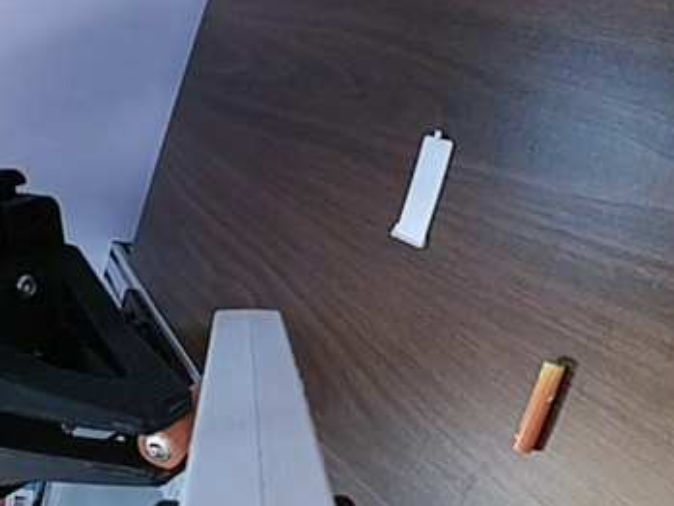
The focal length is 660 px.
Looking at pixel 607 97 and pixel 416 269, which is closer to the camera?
pixel 607 97

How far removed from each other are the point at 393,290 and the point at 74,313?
0.241 metres

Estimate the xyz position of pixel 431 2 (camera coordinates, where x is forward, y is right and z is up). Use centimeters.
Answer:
(38.8, 6.2, 15.5)

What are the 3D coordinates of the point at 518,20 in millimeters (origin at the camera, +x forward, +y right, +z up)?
(329, 101, 122)

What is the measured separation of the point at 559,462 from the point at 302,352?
8.39 inches

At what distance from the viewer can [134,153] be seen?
77.1 cm

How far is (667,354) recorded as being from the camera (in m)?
0.243

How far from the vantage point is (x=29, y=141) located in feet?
2.301

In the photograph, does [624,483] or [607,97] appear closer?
[624,483]

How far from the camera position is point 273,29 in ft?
1.830

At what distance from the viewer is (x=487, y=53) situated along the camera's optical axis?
1.141 feet

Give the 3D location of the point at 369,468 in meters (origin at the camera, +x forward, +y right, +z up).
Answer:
(0.371, 0.021, -0.126)

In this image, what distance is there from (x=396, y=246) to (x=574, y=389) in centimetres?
14.6

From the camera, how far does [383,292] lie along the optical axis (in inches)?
15.35

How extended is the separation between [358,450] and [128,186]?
0.525 meters

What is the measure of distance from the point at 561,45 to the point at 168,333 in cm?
46.6

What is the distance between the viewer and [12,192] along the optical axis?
0.181 m

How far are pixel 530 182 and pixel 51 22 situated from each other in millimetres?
592

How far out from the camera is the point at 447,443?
33.1 centimetres

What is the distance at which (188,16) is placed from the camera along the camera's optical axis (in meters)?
0.743

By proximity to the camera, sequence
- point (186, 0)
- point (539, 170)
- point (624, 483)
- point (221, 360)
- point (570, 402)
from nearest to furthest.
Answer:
1. point (221, 360)
2. point (624, 483)
3. point (570, 402)
4. point (539, 170)
5. point (186, 0)

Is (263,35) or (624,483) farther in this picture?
(263,35)

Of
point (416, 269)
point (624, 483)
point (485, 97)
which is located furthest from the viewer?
point (416, 269)
